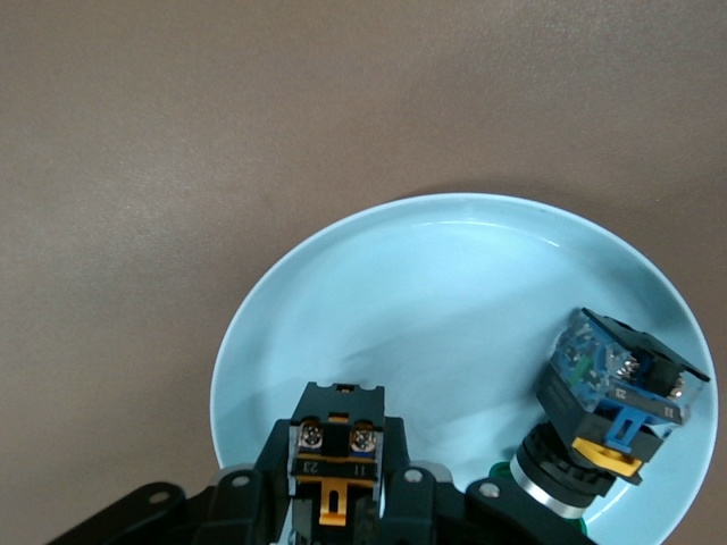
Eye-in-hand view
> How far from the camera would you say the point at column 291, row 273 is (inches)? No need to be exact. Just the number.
6
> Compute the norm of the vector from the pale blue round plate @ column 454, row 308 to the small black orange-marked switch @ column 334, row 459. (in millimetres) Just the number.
72
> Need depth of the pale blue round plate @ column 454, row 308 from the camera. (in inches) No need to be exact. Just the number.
7
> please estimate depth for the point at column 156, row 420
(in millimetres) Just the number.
197
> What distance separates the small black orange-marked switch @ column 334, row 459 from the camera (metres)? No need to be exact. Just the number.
0.13
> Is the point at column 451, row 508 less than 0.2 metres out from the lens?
yep
